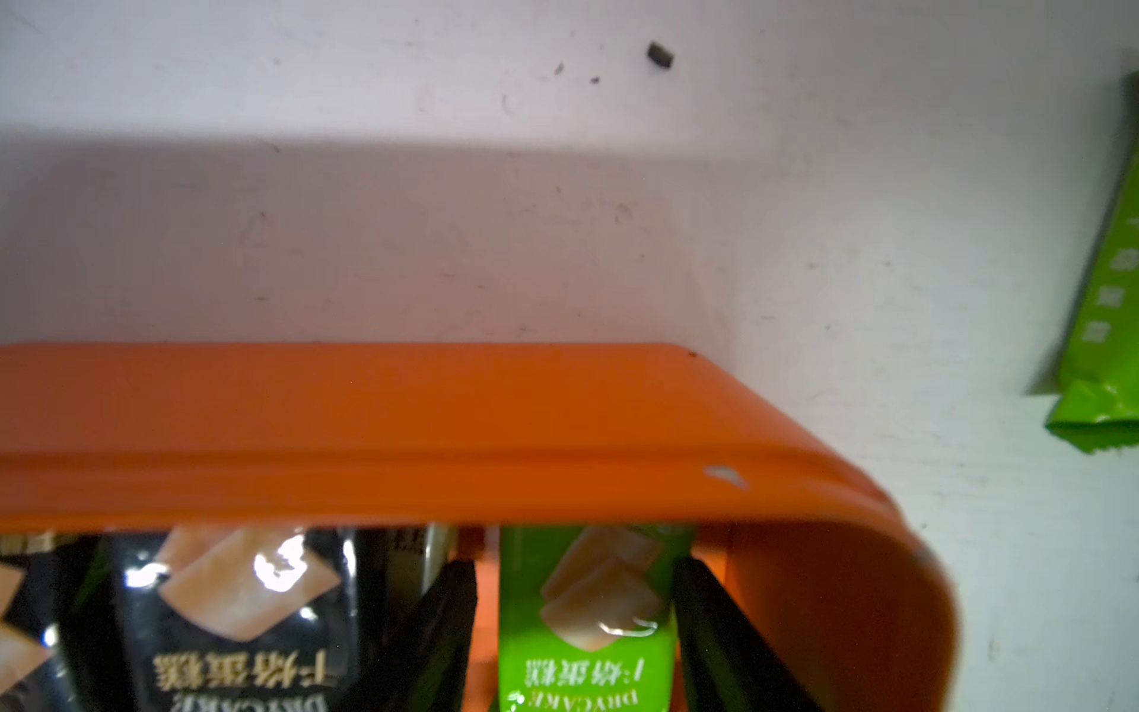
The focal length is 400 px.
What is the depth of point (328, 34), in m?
0.076
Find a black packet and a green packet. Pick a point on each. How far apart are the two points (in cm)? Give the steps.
Black packet: pixel (270, 648), depth ≈ 7.0 cm
Green packet: pixel (587, 621), depth ≈ 8.0 cm
Difference in the image plane ≈ 5.6 cm
Depth difference = 8.0 − 7.0 = 1.0 cm
Straight-line distance = √(difference in the image plane² + depth difference²) = √(5.6² + 1.0²) = 5.7 cm
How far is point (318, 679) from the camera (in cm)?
7.1
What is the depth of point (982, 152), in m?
0.089
